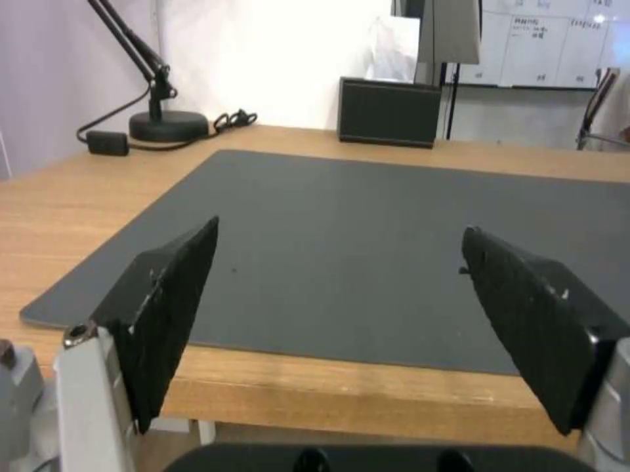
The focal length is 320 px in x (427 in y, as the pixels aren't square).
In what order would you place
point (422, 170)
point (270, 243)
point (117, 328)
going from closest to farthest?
point (117, 328)
point (270, 243)
point (422, 170)

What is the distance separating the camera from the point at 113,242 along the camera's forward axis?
0.271 metres

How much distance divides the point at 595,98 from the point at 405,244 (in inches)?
94.98

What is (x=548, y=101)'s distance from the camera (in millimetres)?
2850

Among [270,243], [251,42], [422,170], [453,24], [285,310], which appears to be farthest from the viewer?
[453,24]

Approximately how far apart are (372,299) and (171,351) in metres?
0.168

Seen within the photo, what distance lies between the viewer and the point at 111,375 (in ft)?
0.237

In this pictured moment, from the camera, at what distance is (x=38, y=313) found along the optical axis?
193 mm

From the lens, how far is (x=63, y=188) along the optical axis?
1.208 ft

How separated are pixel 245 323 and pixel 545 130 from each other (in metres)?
3.575

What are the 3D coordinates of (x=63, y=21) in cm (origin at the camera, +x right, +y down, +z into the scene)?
(-55.3, -35.6, 69.5)

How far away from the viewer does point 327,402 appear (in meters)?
0.178

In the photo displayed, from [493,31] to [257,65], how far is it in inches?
101.67

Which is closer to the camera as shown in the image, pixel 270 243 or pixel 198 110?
pixel 270 243

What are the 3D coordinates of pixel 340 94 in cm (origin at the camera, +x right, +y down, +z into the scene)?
(5.4, -22.4, 66.6)

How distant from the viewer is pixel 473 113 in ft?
9.502

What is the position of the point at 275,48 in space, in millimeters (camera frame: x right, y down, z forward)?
(-92, -329, 742)

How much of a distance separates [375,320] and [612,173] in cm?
66.6

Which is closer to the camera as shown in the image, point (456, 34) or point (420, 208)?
point (420, 208)

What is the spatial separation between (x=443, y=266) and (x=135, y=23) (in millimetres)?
739

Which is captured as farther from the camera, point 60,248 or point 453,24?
point 453,24

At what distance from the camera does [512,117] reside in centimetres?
290.2

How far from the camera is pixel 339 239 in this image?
311 mm
